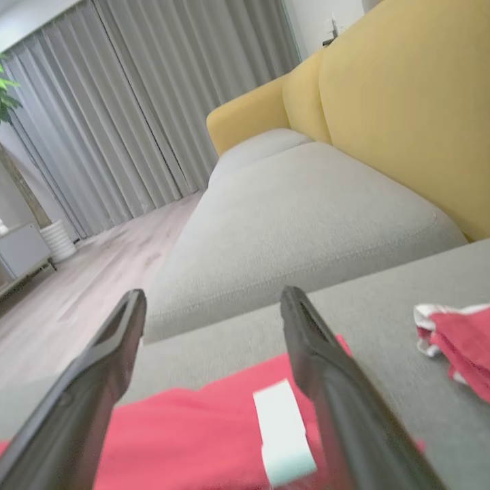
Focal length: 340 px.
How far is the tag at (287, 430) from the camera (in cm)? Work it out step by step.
Real span ≈ 2.5 cm
Endpoints: (262, 438), (304, 426)
Apparent span = √((304 − 262)² + (438 − 426)²) = 44 px
Distance from the camera = focal length × real span ÷ apparent span = 340 × 2.5 ÷ 44 = 19.3 cm
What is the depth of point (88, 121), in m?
3.459
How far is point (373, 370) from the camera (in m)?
0.237
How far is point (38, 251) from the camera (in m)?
2.850
